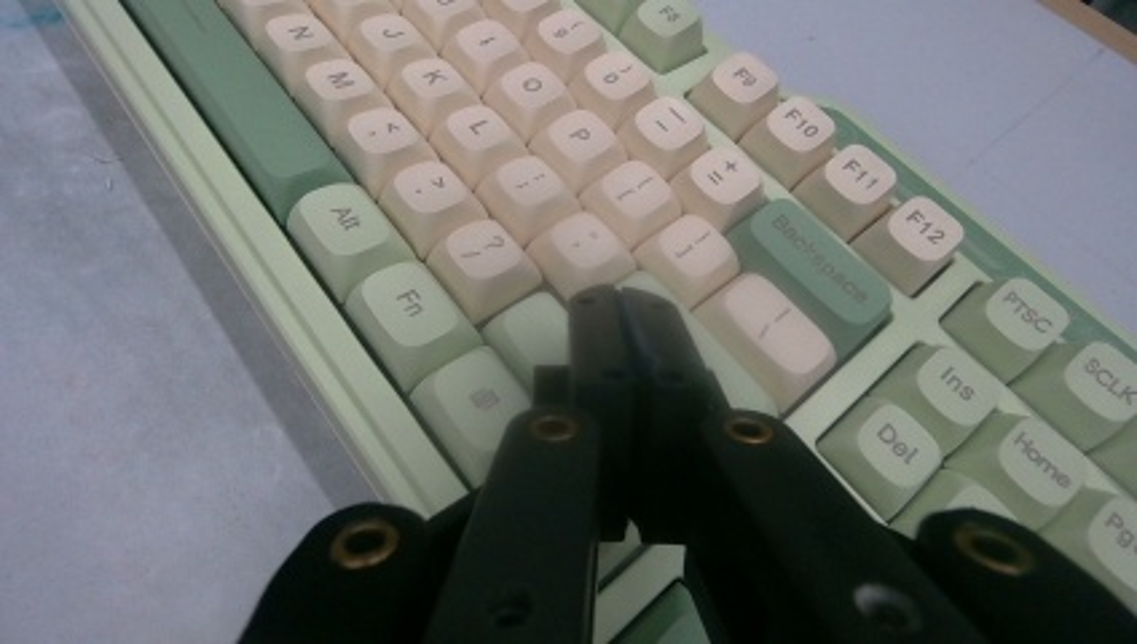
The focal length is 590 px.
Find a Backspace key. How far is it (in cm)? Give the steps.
Location: (811, 269)
Edge pixels: (753, 213), (871, 334)
Size in pixels = sqrt((871 - 753)^2 + (334 - 213)^2) = 169 px
Physical size: about 3.5 cm
Distance = focal length * physical size / size in pixels = 590 * 3.5 / 169 = 12.2 cm
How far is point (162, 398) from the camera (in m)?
0.119
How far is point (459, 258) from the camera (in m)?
0.114
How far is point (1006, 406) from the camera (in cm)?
12.1
